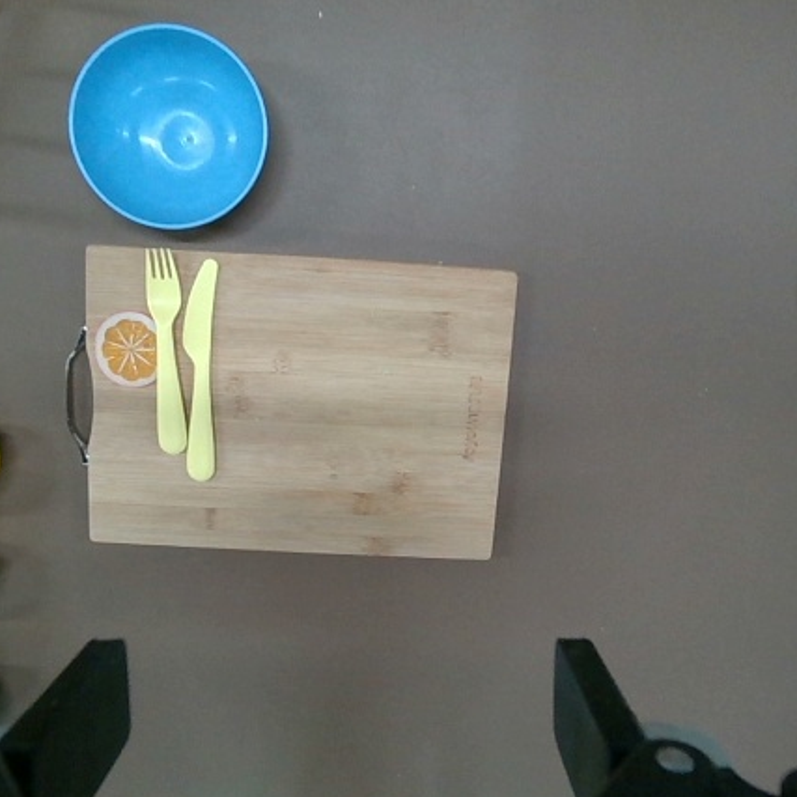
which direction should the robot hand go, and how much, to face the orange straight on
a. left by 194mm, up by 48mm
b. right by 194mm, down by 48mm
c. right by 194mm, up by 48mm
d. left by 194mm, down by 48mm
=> a.
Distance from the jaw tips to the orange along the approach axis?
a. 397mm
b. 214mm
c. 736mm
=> a.
